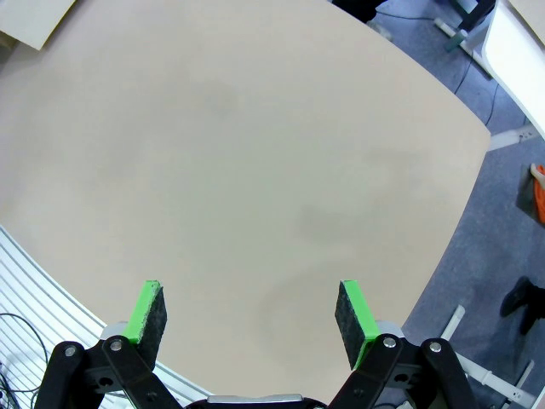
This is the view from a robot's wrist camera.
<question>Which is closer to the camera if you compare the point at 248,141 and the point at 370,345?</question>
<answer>the point at 370,345</answer>
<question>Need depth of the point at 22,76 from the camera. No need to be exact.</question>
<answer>approximately 359 millimetres</answer>
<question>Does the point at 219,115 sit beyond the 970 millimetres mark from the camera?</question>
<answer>no</answer>
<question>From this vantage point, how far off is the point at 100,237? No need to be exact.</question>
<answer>approximately 371 millimetres</answer>
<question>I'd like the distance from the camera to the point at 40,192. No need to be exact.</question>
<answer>approximately 361 millimetres</answer>
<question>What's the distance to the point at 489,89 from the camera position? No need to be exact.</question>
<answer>approximately 1422 millimetres</answer>
